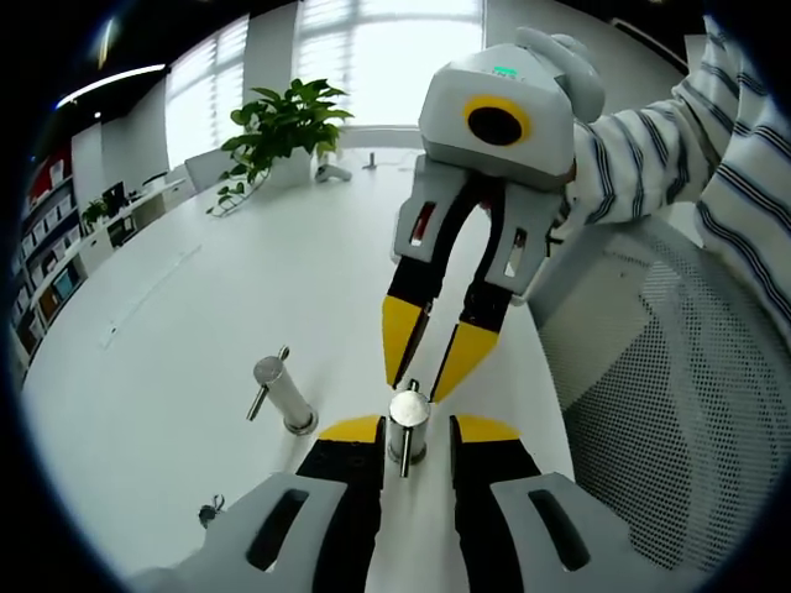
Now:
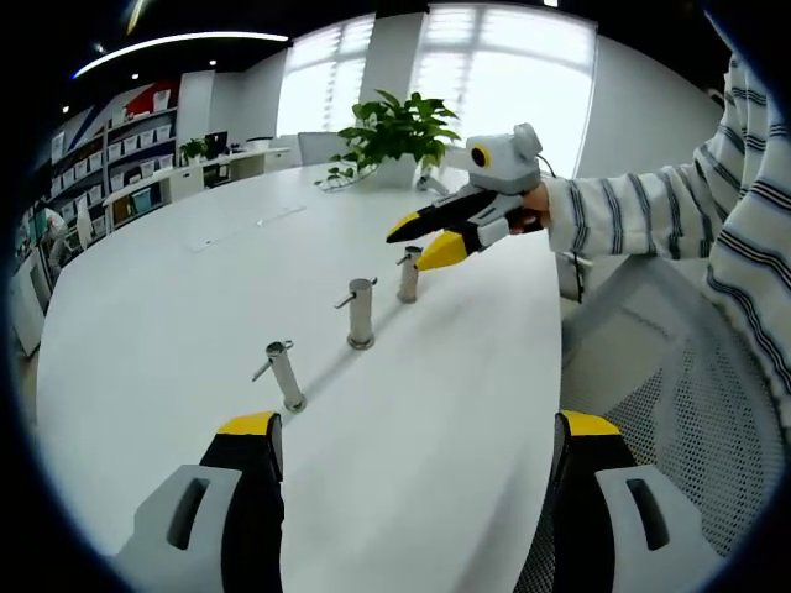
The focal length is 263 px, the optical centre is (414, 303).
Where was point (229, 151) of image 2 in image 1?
[128, 201]
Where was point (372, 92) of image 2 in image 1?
[250, 92]
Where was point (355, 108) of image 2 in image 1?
[233, 114]
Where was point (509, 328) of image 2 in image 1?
hidden
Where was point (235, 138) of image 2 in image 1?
[131, 186]
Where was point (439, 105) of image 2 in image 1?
[323, 86]
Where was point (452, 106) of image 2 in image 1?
[339, 85]
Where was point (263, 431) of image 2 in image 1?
on the gripper
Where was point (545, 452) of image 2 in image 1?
[569, 471]
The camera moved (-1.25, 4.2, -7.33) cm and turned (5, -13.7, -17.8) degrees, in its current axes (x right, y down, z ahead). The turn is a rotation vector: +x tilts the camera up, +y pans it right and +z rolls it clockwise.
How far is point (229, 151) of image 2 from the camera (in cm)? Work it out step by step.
Match in image 1: (128, 201)
Lens distortion: too large to triangulate
Depth by eye ≈ 240.8 cm
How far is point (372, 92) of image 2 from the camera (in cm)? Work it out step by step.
Match in image 1: (250, 92)
Lens distortion: too large to triangulate
Depth by eye ≈ 220.9 cm
